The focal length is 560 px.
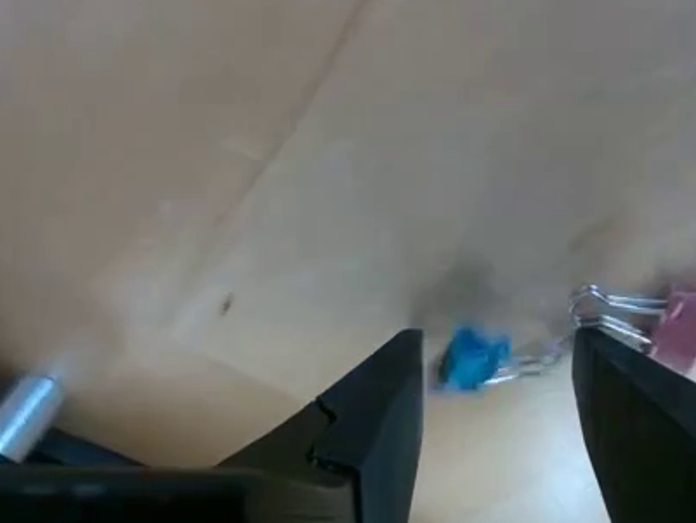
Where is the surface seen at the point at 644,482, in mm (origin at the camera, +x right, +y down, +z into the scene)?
(38, 28, 67)

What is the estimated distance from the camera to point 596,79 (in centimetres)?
7.1

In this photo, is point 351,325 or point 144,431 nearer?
point 351,325

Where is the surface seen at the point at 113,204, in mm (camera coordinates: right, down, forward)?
(-41, -10, 107)

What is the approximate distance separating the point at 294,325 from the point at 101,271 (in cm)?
3.9

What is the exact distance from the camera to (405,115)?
82 mm

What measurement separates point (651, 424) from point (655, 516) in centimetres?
1.2

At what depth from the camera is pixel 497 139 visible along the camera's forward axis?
0.08m

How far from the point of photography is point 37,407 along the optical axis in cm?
14.2

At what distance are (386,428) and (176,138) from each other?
5.6 centimetres

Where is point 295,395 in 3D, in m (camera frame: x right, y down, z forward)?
(-0.011, 0.031, 0.133)

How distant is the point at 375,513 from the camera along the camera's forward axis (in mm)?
71

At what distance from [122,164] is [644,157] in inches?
3.31

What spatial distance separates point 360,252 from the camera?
101mm

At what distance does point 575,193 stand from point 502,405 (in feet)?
0.18

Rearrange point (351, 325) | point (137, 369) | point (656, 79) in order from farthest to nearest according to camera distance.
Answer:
point (137, 369)
point (351, 325)
point (656, 79)

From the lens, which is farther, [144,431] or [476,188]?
[144,431]

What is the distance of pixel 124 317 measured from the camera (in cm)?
12.8

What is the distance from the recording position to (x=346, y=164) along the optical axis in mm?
90

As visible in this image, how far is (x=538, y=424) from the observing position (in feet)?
0.40

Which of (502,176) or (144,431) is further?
(144,431)

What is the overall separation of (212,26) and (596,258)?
6.8 cm

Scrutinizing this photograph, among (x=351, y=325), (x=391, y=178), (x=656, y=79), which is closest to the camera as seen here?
(x=656, y=79)
